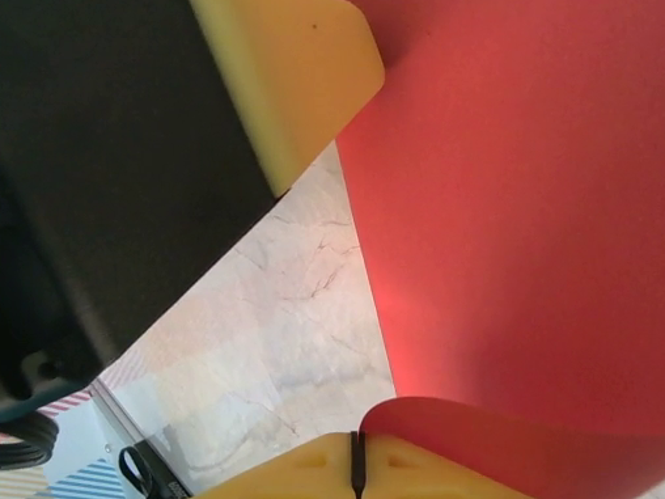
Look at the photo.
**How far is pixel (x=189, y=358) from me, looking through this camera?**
0.269 m.

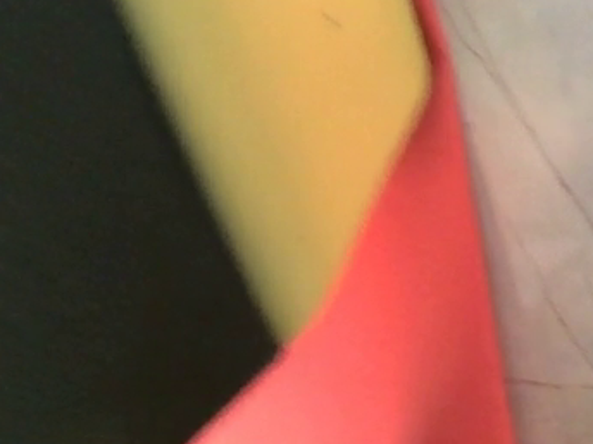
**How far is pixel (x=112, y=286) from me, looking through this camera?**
0.051 m.

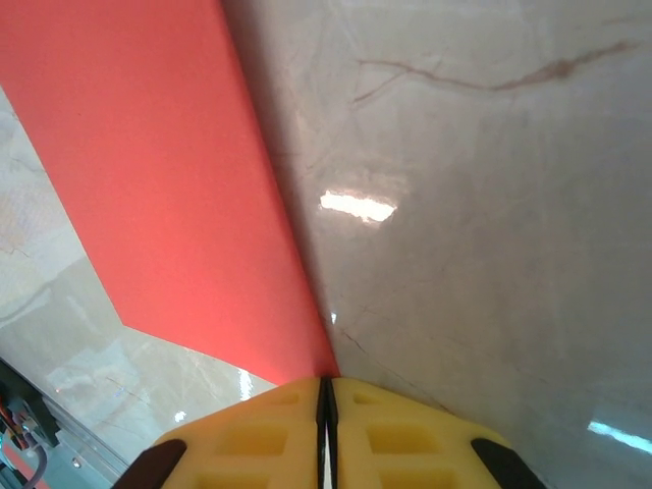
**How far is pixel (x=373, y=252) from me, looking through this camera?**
0.068 m.

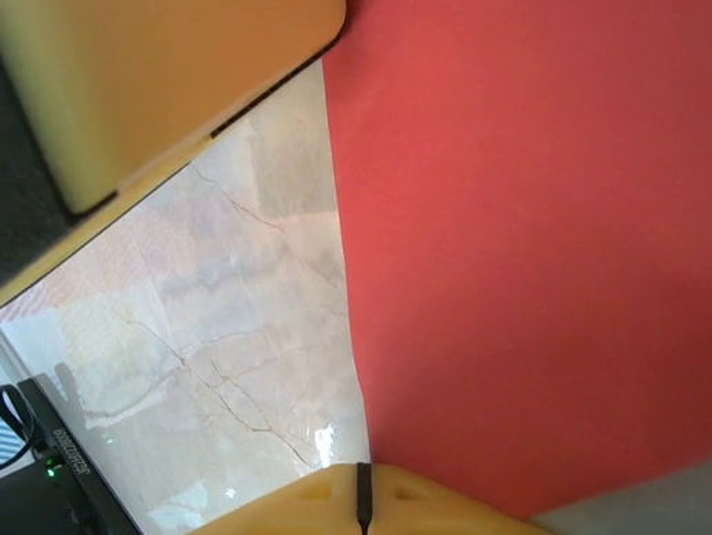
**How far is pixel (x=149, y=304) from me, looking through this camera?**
0.150 m.

